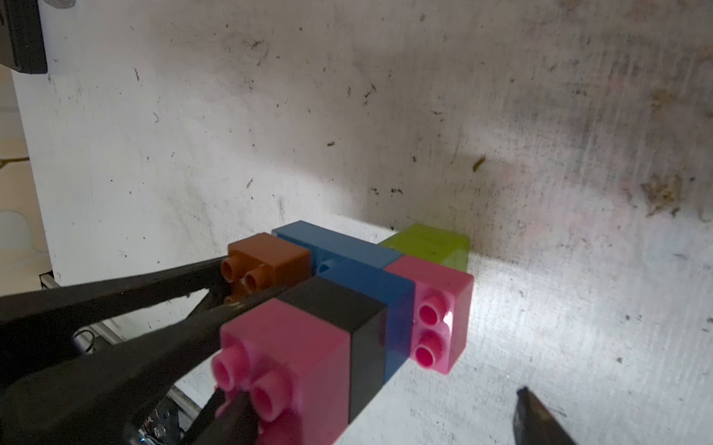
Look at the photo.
The depth of the pink brick at pixel x=293, y=375 is 9.4 cm.
The camera's distance to pixel x=355, y=154 comes out to 20.2 cm.
The 3D distance between the pink brick at pixel x=293, y=375 and pixel x=184, y=151 comes to 25.3 cm.
For pixel x=31, y=237 versus pixel x=72, y=48, the deeper object is pixel x=31, y=237.
Pixel x=538, y=174 sits deeper in the scene than pixel x=662, y=102, by 3.0 cm.
The camera sees pixel x=462, y=80 at a depth of 15.8 cm.
Pixel x=184, y=151 is at a depth of 29.8 cm.
